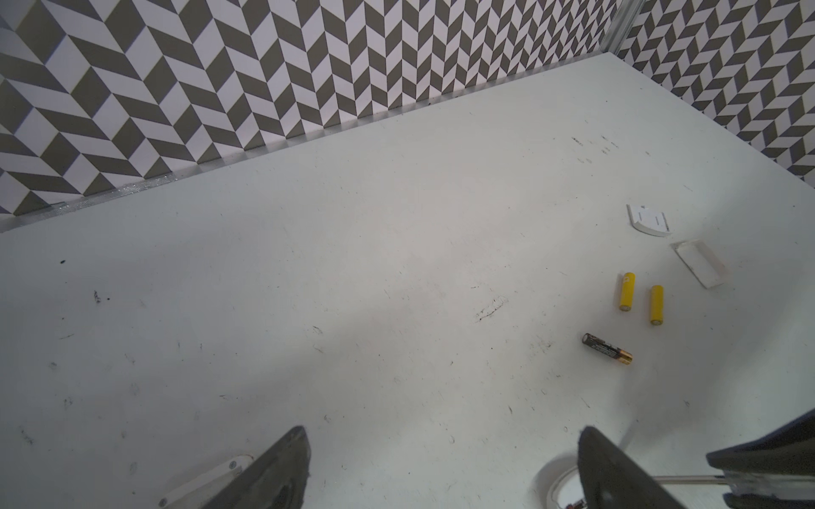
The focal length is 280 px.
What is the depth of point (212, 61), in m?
0.280
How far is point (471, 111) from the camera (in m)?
0.438
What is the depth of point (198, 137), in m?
0.315
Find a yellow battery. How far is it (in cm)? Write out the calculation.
Pixel: (626, 292)
Endpoints: (625, 311), (629, 272)
Size in pixels = √((629 - 625)² + (311 - 272)²) = 39 px
True size ≈ 4.3 cm
Depth = focal length · true size / size in pixels = 280 · 4.3 / 39 = 30.9 cm
